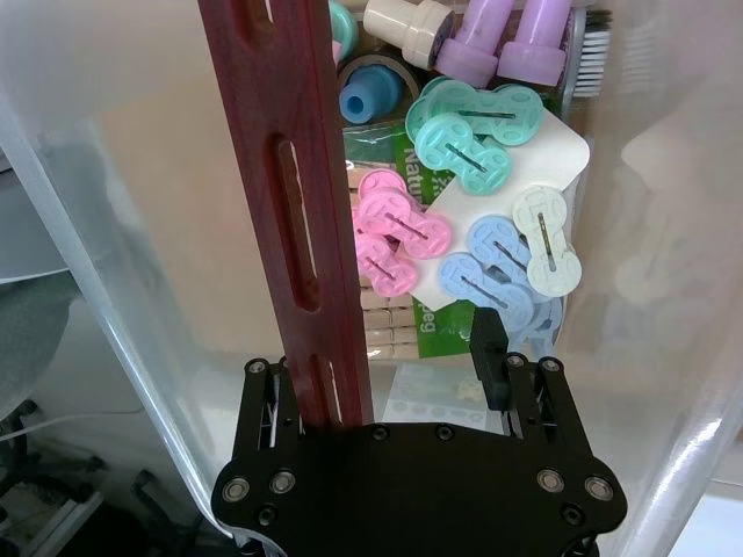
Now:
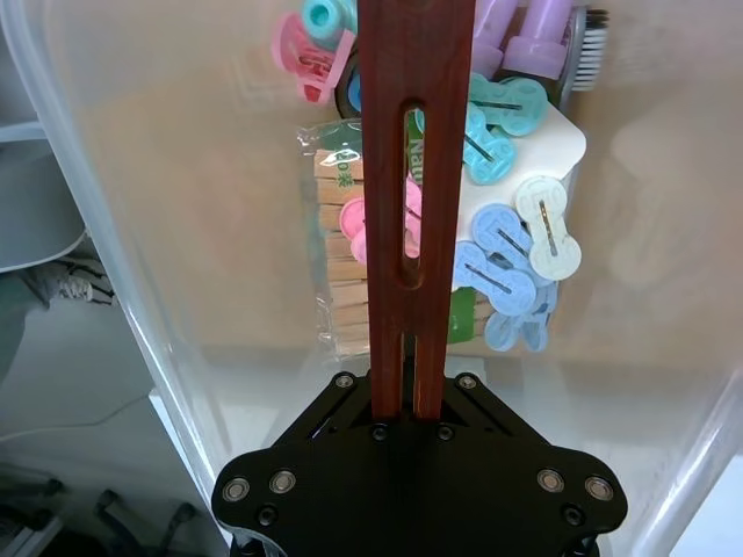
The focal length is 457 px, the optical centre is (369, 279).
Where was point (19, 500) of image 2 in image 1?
[65, 474]
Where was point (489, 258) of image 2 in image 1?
[486, 271]
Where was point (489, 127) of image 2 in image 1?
[479, 137]
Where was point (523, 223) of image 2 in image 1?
[521, 236]
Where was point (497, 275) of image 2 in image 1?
[493, 289]
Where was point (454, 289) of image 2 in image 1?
[450, 302]
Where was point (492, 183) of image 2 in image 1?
[487, 194]
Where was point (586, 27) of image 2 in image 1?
[586, 29]
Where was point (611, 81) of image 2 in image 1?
[616, 87]
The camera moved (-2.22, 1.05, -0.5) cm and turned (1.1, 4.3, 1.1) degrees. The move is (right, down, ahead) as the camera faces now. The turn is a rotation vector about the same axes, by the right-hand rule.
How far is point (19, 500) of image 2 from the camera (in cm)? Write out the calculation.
Same point in image 1: (65, 474)
Lens distortion: small
With the camera's turn undone = (65, 474) rotated by (-1.1, -4.3, -1.1) degrees = (14, 502)
Disparity in x = 14 - 19 = -5 px, too small to triangulate
Depth: about 198.2 cm
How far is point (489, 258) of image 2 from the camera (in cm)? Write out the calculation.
Same point in image 1: (486, 271)
Lens distortion: small
With the camera's turn undone = (486, 271) rotated by (-1.1, -4.3, -1.1) degrees = (450, 278)
Disparity in x = 450 - 489 = -39 px
Pixels from centre = 450 - 369 = 81 px
Depth = (focal length * move right - pixels from centre * move ahead) / disparity = (457 * (-2.22) - 81 * (-0.5)) / (-39) = (-1014.54 - (-40.5)) / (-39) = -974.04 / (-39) = 25.0 cm
